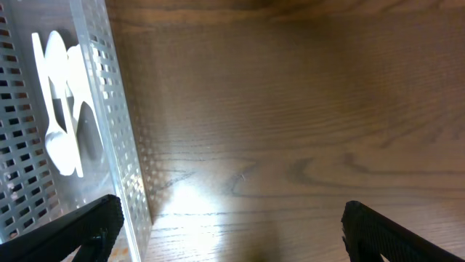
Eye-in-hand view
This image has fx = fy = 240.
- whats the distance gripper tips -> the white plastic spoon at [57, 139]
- 27.6 centimetres
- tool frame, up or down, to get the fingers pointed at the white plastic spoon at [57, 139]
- down
